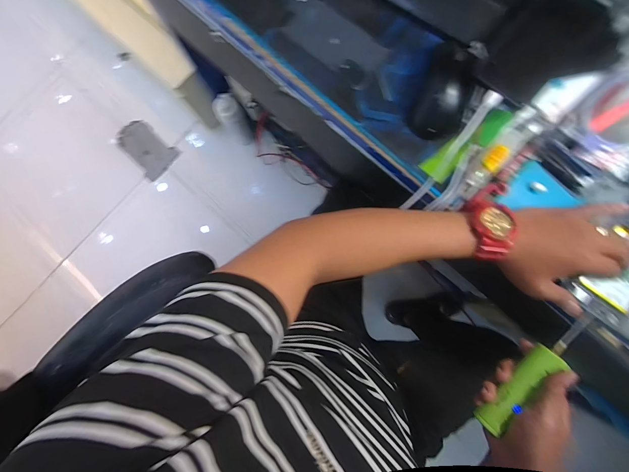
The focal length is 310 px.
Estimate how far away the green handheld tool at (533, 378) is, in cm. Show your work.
Edges: (481, 425), (594, 317)
True size across the line of sight ≈ 18.7 cm
Size in the image = sqrt((594 - 481)^2 + (425 - 317)^2) = 156 px
Distance = focal length * true size / size in the image = 310 * 18.7 / 156 = 37.2 cm
